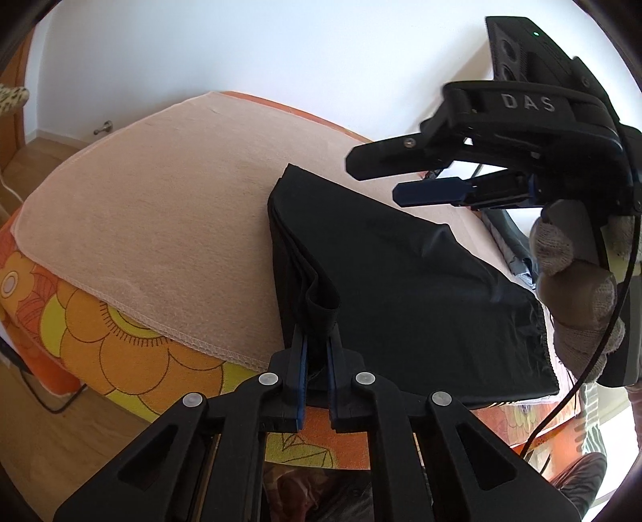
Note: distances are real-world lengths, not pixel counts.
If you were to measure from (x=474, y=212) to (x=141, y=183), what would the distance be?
75.3 cm

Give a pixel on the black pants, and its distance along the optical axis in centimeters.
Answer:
[401, 272], 22.7 centimeters

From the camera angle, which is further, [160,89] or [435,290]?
[160,89]

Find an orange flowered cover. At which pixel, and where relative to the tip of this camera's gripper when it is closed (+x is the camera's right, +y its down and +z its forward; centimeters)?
(120, 345), offset (-10.8, 0.9, -3.1)

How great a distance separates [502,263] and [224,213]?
0.567 meters

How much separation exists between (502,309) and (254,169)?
37.7cm

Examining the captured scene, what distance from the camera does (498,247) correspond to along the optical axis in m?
0.512

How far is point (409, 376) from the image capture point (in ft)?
0.521

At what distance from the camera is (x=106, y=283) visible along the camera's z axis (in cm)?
11.4

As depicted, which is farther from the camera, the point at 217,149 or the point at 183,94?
the point at 183,94

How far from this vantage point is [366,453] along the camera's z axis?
0.116m

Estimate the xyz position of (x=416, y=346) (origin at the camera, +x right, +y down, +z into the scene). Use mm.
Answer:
(80, 64, 179)

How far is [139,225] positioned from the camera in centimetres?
15.1

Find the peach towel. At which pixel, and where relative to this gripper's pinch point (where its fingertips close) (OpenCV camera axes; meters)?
(161, 209), offset (-0.127, -0.081, 0.039)

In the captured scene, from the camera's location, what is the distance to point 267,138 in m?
0.330

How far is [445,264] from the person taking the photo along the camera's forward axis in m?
0.266

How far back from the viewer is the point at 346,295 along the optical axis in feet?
0.606

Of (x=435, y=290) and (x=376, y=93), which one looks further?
(x=376, y=93)

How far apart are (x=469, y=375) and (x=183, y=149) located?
1.257ft

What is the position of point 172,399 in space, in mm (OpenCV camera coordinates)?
(-74, 68, 98)
